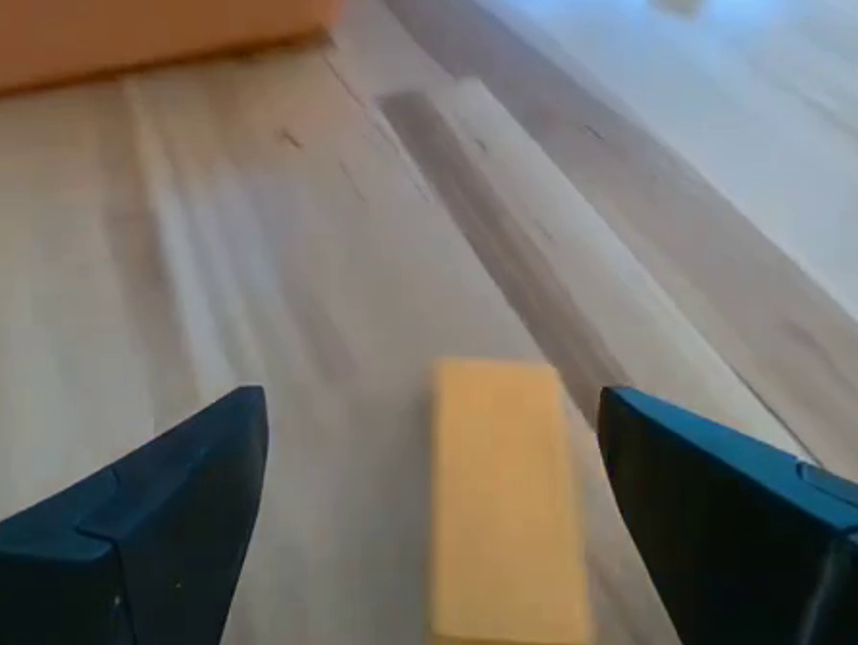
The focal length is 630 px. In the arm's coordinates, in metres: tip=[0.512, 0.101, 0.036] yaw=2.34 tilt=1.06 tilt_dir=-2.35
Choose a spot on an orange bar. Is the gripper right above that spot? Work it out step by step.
Orange bar: pixel (503, 505)
Spot straight below the gripper: (438, 477)
Gap right in the image ≈ 0.013 m
Gap up in the image ≈ -0.005 m
Image right, in the arm's axes = (cos(yaw), sin(yaw)) = (cos(2.34), sin(2.34)) = (-0.696, 0.718)
Image up, in the arm's axes = (-sin(yaw), cos(yaw)) = (-0.718, -0.696)
Move = gap right * image right + gap up * image up = 0.013 * (-0.696, 0.718) + (-0.005) * (-0.718, -0.696) = (-0.005, 0.013) m
Goal = tip + move = (0.512, 0.101) + (-0.005, 0.013) = (0.507, 0.114) m
Distance to move = sqrt((-0.005)^2 + 0.013^2) = 0.014 m
Lined up (within 0.02 m)? 0.014 < 0.02, so yes
